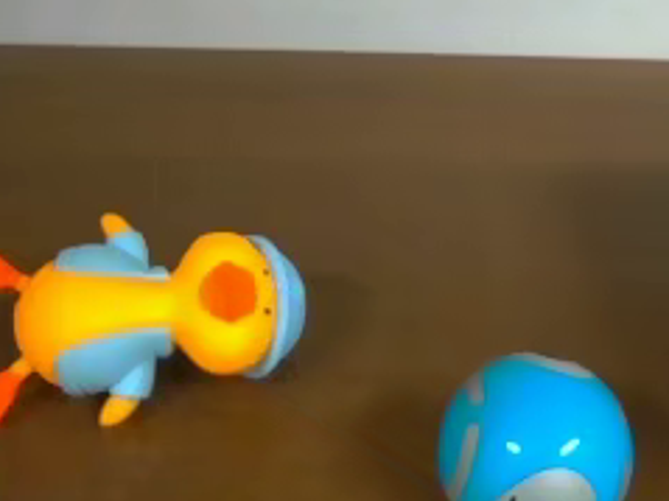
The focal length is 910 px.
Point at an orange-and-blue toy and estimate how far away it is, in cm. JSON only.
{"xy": [107, 309], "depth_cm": 31.2}
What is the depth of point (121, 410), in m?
0.32
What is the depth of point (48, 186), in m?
0.46
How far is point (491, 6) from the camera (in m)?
0.61
